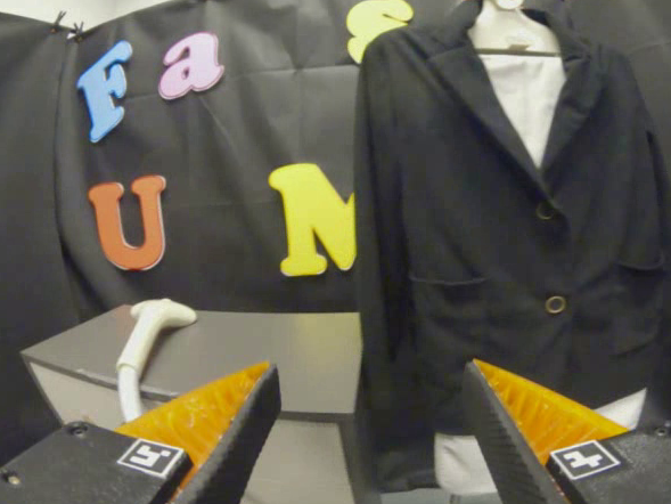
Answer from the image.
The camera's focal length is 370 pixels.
the spot at (x=377, y=237) distance from lens = 18.6 in
the spot at (x=370, y=339) distance from lens = 18.9 in
the spot at (x=277, y=356) distance from lens = 19.0 in
the spot at (x=235, y=229) distance from lens = 36.5 in
